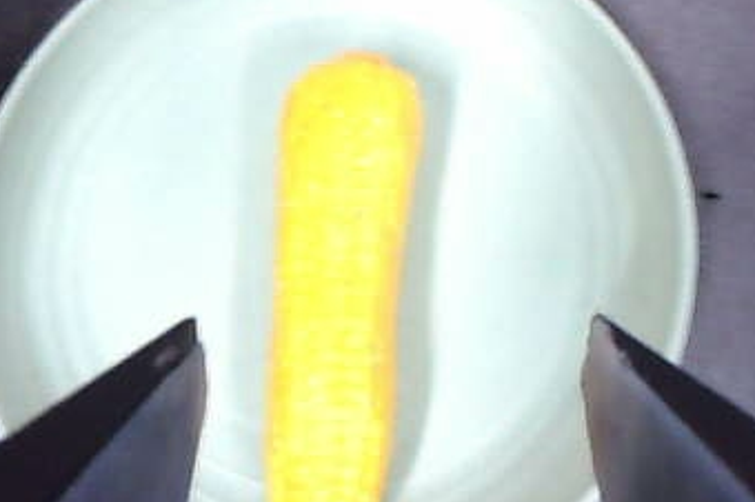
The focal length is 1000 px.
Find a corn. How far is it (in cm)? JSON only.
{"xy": [351, 121], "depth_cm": 26.6}
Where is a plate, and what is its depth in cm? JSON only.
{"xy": [121, 218], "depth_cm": 29.8}
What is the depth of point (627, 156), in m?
0.287
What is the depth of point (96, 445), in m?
0.094
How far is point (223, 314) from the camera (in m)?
0.291
